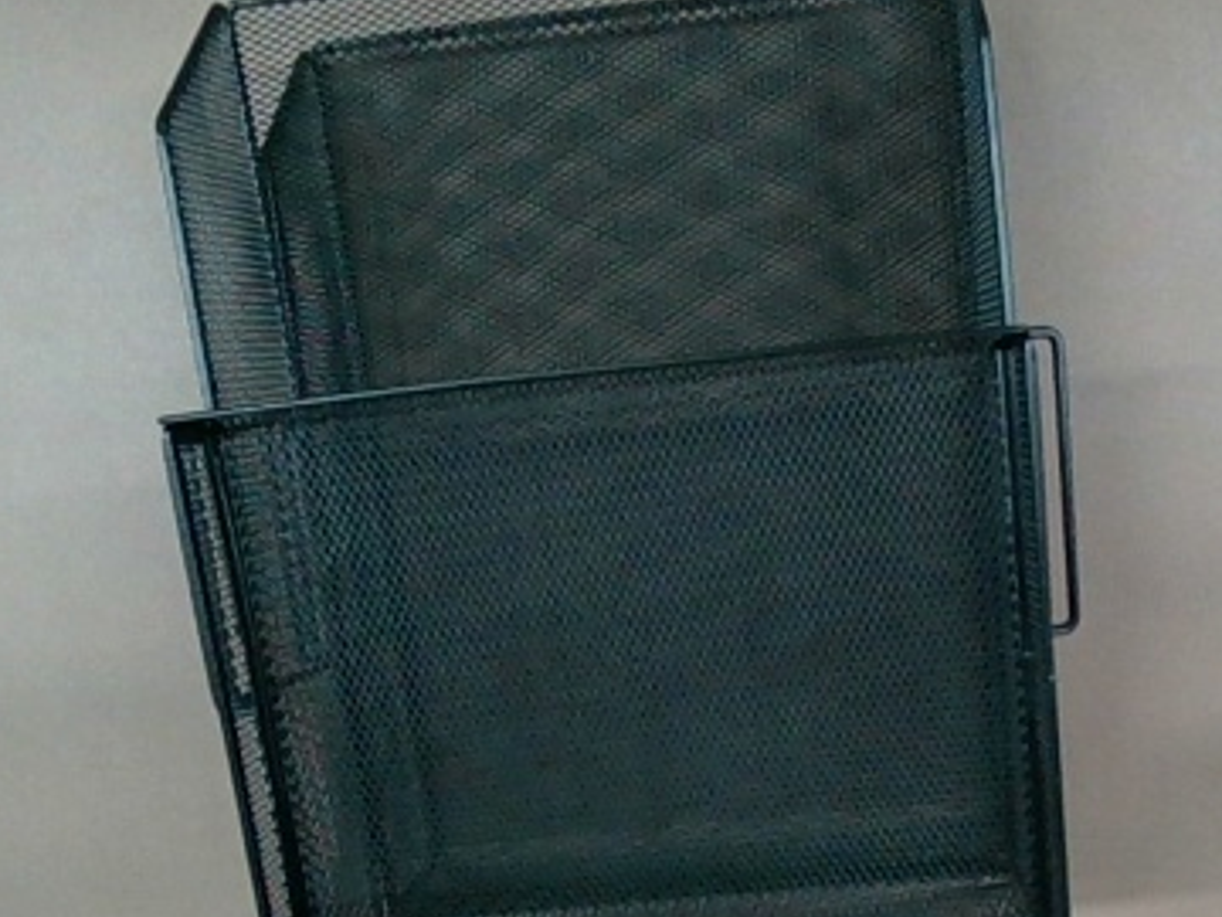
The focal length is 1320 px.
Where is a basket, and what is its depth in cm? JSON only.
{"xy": [633, 677], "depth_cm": 52.8}
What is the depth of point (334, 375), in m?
0.496
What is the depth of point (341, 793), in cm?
45.6
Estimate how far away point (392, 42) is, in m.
0.488
